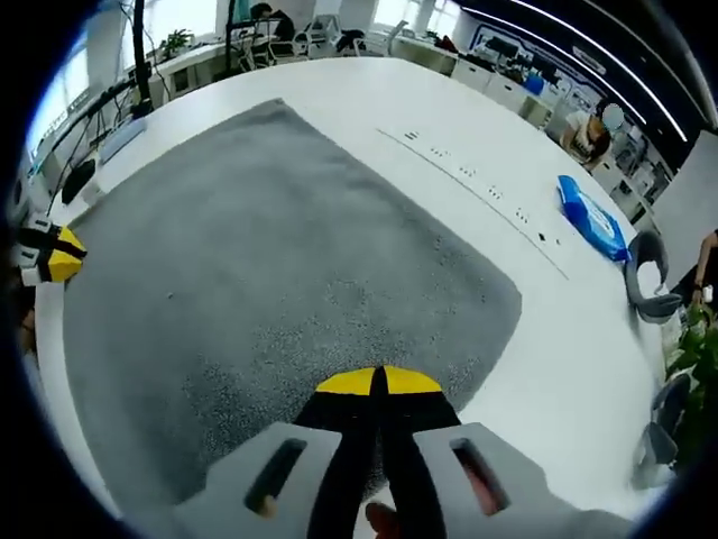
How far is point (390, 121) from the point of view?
285 mm

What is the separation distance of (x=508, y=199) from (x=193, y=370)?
0.33m

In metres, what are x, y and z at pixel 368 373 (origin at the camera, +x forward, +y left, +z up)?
(0.097, 0.001, -0.049)

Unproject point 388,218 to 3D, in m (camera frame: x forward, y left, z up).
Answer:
(0.176, -0.013, 0.033)

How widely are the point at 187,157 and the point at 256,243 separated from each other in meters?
0.17

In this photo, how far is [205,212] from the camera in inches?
6.15

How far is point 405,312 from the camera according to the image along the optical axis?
0.14m

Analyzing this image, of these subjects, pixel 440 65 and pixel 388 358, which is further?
pixel 440 65

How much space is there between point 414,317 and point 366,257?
1.90 inches

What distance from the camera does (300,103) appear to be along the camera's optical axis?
0.28 m

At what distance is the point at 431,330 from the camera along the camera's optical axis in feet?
0.43

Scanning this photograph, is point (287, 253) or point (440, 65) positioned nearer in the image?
point (287, 253)

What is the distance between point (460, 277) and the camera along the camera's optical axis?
0.501 ft

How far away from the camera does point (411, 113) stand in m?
0.32

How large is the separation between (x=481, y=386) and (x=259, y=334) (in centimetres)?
13.7

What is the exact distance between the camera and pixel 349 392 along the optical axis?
0.271 feet

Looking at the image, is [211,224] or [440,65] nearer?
[211,224]

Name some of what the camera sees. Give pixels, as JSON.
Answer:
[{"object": "blue packet", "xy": [592, 221]}]
